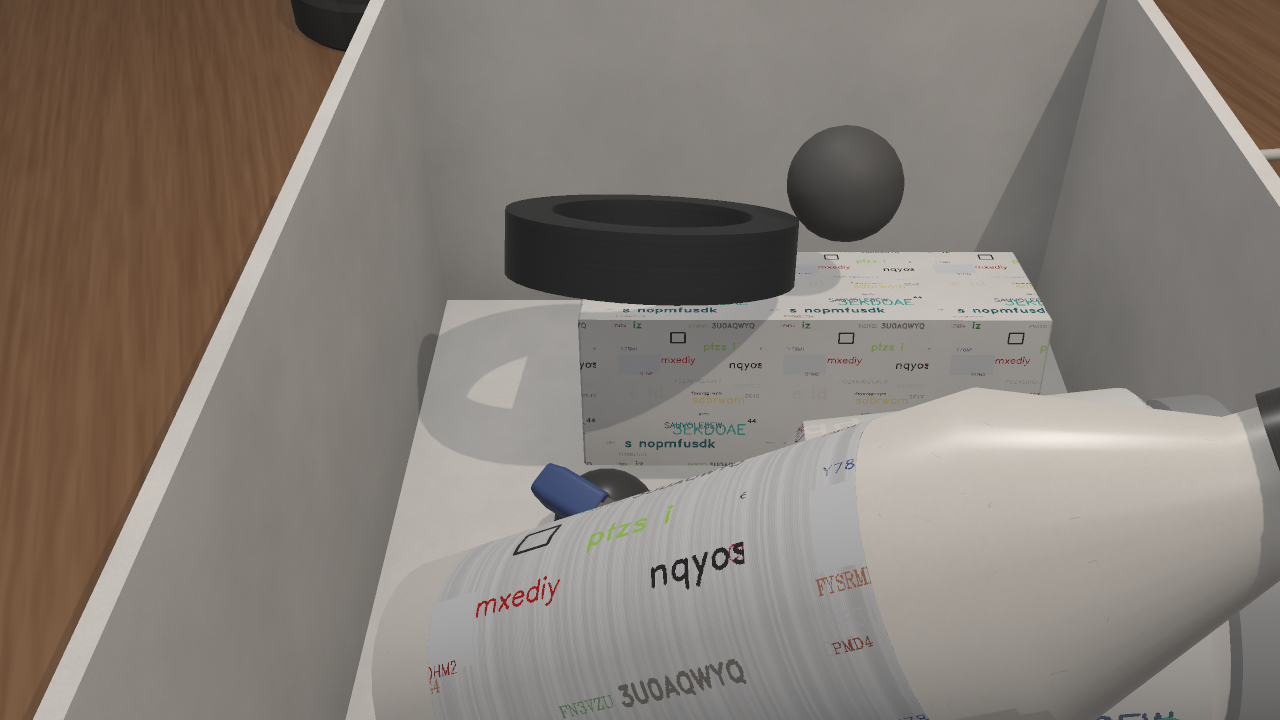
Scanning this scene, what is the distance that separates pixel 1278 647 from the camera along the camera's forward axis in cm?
24.2

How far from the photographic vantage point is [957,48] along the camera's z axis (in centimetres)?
50.1

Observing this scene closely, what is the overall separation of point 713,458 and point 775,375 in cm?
4.6

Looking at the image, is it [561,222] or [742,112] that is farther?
[742,112]

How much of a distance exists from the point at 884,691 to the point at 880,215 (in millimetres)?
268

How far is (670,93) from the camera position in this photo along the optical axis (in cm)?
51.8

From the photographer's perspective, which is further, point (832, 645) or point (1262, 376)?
point (1262, 376)

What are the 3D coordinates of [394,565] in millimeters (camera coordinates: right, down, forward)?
(-96, 80, 466)

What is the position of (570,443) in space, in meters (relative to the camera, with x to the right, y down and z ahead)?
(-0.030, 0.036, 0.516)

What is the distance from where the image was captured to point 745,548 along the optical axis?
199 mm

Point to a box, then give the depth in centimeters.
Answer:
(804, 354), 46.1 centimeters

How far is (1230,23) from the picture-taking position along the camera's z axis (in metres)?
0.820

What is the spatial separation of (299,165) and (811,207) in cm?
17.7

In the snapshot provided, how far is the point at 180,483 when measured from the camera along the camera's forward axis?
0.907 ft

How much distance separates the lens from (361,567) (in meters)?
0.435

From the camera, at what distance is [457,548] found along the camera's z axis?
472mm

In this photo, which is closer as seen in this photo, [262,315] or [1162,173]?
[262,315]

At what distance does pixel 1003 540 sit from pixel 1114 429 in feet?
0.086
